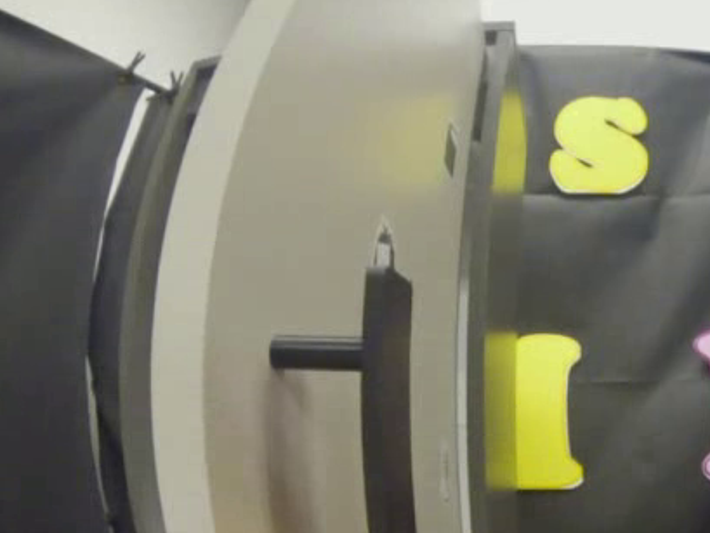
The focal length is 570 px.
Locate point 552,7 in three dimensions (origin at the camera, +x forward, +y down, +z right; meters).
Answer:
(1.239, -0.760, 0.406)

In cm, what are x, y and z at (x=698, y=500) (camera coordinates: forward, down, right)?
(69.8, 43.6, 52.7)

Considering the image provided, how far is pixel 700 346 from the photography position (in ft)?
2.545

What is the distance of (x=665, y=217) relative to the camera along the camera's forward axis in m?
0.910

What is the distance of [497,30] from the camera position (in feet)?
1.794

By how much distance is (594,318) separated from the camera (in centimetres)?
91.8

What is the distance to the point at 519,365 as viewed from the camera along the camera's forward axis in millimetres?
945

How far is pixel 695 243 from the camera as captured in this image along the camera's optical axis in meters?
0.851

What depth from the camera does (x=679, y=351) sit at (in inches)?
31.65

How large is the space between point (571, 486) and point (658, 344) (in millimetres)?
321

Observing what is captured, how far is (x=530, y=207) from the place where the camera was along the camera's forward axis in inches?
40.90

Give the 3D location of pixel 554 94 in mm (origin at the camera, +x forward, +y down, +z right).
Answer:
(1107, -429, 388)

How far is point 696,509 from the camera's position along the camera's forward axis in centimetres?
69.4
